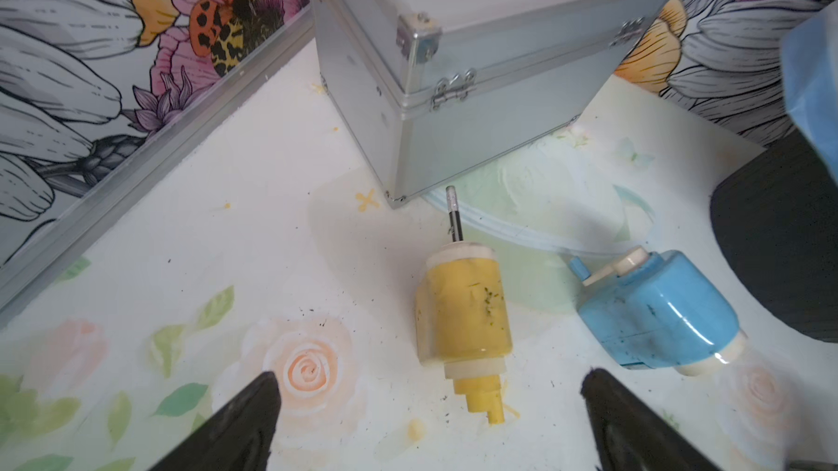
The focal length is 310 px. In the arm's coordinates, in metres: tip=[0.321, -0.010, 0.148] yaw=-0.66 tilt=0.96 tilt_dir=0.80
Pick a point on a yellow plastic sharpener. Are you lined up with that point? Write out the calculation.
Yellow plastic sharpener: pixel (462, 315)
Spot straight below the gripper: (403, 388)
Offset right in the image ≈ 0.024 m
Offset up in the image ≈ 0.034 m
Image right, in the arm's axes = (cos(yaw), sin(yaw)) = (cos(-0.66), sin(-0.66)) = (0.790, -0.613)
Image up, in the arm's axes = (-sin(yaw), cos(yaw)) = (0.613, 0.790)
Move = offset right · image right + offset up · image up = 0.024 · (0.790, -0.613) + 0.034 · (0.613, 0.790) = (0.040, 0.012) m
Target = tip + move = (0.321, -0.010) + (0.040, 0.012) = (0.361, 0.002) m
Distance to move = √(0.040² + 0.012²) = 0.042 m
Lined up (within 0.02 m)? 0.042 ≥ 0.02, so no
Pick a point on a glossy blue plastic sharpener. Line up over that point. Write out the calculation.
Glossy blue plastic sharpener: pixel (652, 311)
Spot straight below the gripper: (403, 388)
Offset right in the image ≈ 0.160 m
Offset up in the image ≈ 0.043 m
Image right, in the arm's axes = (cos(yaw), sin(yaw)) = (cos(-0.66), sin(-0.66)) = (0.790, -0.613)
Image up, in the arm's axes = (-sin(yaw), cos(yaw)) = (0.613, 0.790)
Move = offset right · image right + offset up · image up = 0.160 · (0.790, -0.613) + 0.043 · (0.613, 0.790) = (0.153, -0.064) m
Target = tip + move = (0.321, -0.010) + (0.153, -0.064) = (0.474, -0.074) m
Distance to move = √(0.153² + (-0.064)²) = 0.166 m
Lined up before the move (within 0.02 m)? 0.166 ≥ 0.02, so no
